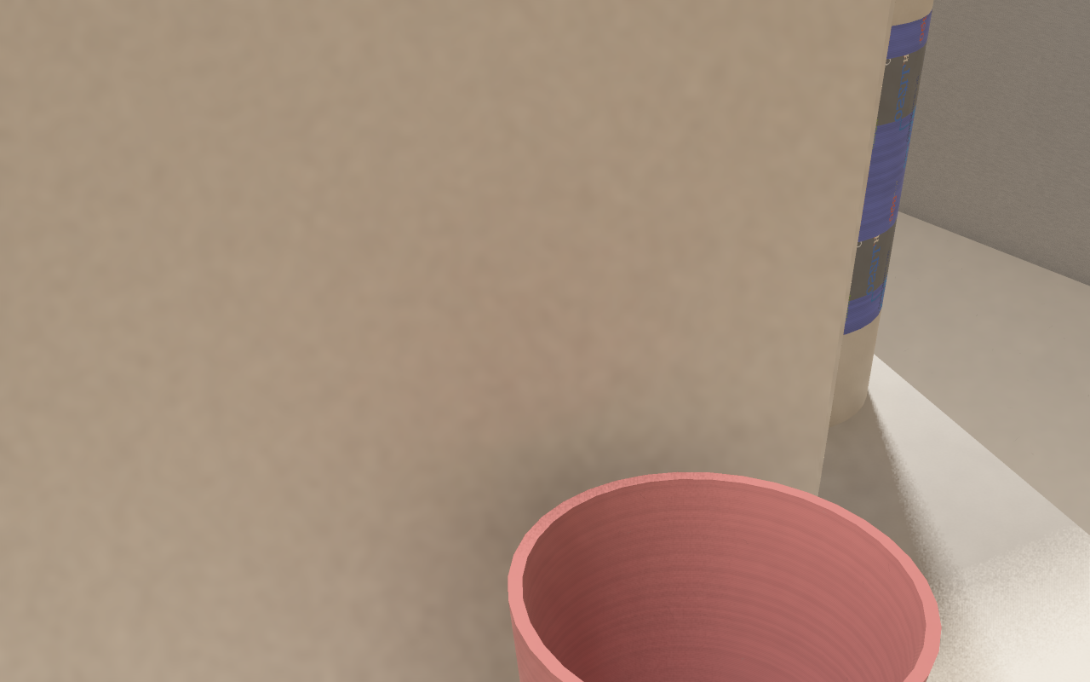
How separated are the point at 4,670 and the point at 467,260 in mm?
126

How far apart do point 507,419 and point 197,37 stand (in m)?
0.117

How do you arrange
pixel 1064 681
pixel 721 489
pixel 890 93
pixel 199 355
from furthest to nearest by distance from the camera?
pixel 890 93 → pixel 1064 681 → pixel 721 489 → pixel 199 355

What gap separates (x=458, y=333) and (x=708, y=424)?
0.085 m

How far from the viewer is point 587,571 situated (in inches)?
12.56

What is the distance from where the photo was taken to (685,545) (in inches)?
12.92

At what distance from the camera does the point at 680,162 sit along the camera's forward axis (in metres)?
0.316

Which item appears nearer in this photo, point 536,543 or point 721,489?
point 536,543

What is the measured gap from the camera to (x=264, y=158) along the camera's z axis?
0.262m

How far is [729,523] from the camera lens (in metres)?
0.326

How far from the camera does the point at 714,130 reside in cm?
31.7

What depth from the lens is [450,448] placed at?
317 mm

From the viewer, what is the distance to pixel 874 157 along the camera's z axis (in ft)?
1.574

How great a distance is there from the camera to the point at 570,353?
32.3 centimetres

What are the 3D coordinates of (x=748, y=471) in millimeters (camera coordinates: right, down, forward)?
(55, 35, 375)

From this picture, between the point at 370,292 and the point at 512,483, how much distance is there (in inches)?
2.69

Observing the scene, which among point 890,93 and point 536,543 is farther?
point 890,93

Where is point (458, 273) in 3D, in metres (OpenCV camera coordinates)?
(-0.019, -0.014, 0.297)

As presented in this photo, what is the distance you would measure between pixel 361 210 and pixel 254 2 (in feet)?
0.157

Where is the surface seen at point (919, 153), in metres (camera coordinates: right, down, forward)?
(0.843, -0.423, 3.123)

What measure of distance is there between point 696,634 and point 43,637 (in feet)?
0.491

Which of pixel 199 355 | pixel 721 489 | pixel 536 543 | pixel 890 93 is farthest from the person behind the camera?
pixel 890 93

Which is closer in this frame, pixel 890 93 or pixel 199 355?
pixel 199 355
